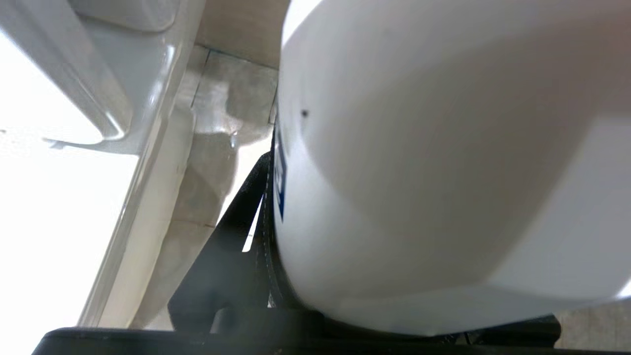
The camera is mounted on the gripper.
Along the camera's viewing axis, the point at (194,166) is 623 mm out.
Along the camera's viewing axis, the point at (25,330) is 192 mm out.
Along the camera's viewing axis, the point at (51,236) is 203 mm out.
Along the camera's viewing axis, the point at (6,212) is 199 mm out.
Along the camera's viewing axis, the point at (122,38) is 229 mm out.
Along the camera's viewing axis, the point at (91,312) is 205 mm out.
